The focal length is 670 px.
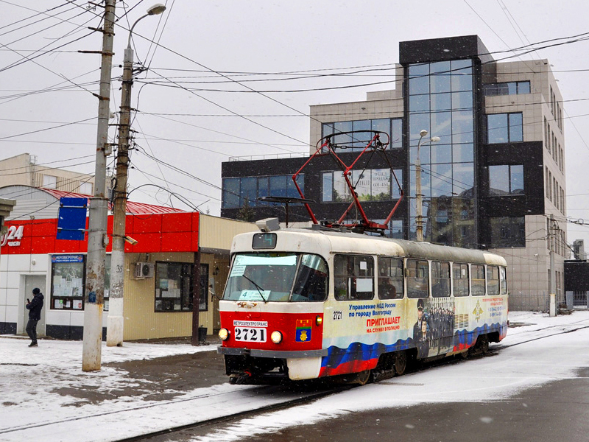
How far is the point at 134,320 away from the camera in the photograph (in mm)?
22062

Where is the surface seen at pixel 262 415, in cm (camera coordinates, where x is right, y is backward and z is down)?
(-49, -1012, 295)

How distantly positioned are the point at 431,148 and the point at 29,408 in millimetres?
42953

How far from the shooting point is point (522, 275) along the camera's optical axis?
4956 centimetres

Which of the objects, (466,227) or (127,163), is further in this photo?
(466,227)

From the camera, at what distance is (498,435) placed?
848 cm

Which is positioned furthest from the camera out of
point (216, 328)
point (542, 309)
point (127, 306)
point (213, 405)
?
point (542, 309)

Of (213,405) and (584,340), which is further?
(584,340)

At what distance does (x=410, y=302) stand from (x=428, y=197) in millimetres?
36173

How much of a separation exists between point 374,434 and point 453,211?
4211cm

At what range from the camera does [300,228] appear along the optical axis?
1297cm

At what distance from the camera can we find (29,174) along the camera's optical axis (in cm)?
7606

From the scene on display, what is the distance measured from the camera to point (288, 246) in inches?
477

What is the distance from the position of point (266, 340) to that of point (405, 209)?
133 ft

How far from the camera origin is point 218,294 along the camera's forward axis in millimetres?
26188

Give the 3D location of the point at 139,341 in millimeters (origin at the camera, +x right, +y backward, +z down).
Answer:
(-5072, -21875, 3940)

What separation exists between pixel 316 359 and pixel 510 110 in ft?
141

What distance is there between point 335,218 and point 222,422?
4506 cm

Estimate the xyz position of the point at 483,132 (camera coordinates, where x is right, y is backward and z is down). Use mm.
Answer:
(14225, -50344, -6683)

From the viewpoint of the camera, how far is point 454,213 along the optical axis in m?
49.2

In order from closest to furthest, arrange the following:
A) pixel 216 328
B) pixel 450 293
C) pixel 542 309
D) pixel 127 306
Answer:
pixel 450 293 < pixel 127 306 < pixel 216 328 < pixel 542 309

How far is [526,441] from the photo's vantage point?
26.7ft

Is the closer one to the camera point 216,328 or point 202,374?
point 202,374
